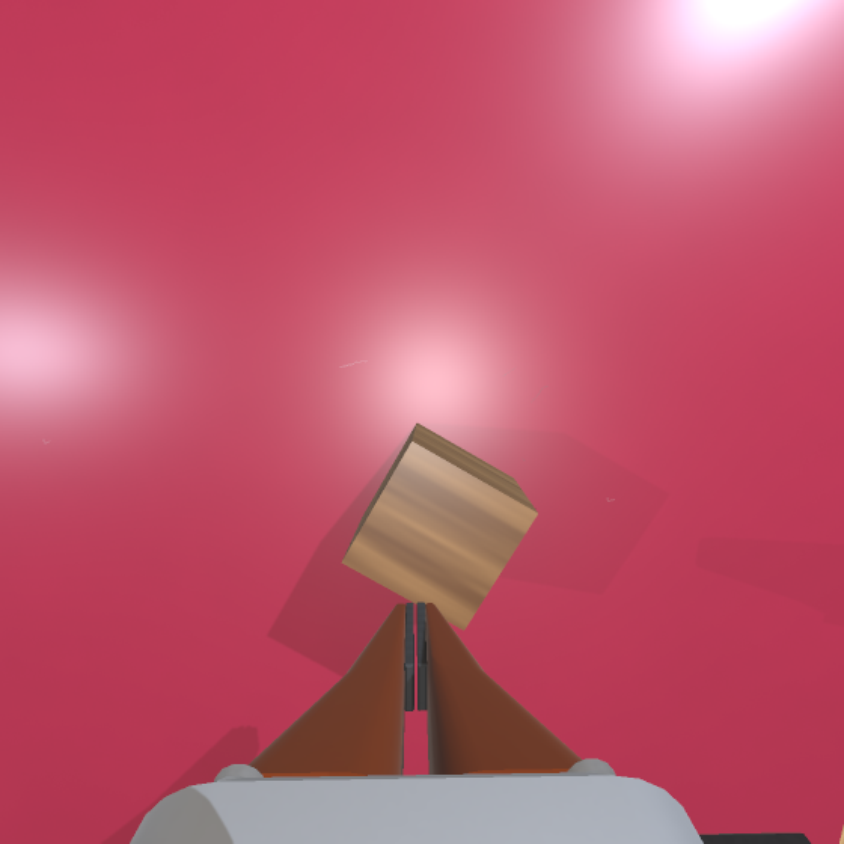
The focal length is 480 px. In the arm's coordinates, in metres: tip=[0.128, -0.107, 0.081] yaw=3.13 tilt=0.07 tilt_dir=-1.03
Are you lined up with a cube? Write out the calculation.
Cube: at (440, 526)
Spot straight below the gripper: (419, 558)
Offset right in the image ≈ 0.006 m
Offset up in the image ≈ 0.010 m
Image right, in the arm's axes = (cos(yaw), sin(yaw)) = (cos(3.13), sin(3.13)) = (-1.000, 0.012)
Image up, in the arm's axes = (-sin(yaw), cos(yaw)) = (-0.012, -1.000)
Move = offset right * image right + offset up * image up = 0.006 * (-1.000, 0.012) + 0.010 * (-0.012, -1.000) = (-0.006, -0.010) m
Target = tip + move = (0.128, -0.107) + (-0.006, -0.010) = (0.122, -0.117) m
Distance to move = sqrt((-0.006)^2 + (-0.010)^2) = 0.012 m
Lined up (within 0.02 m)? 0.012 < 0.02, so yes
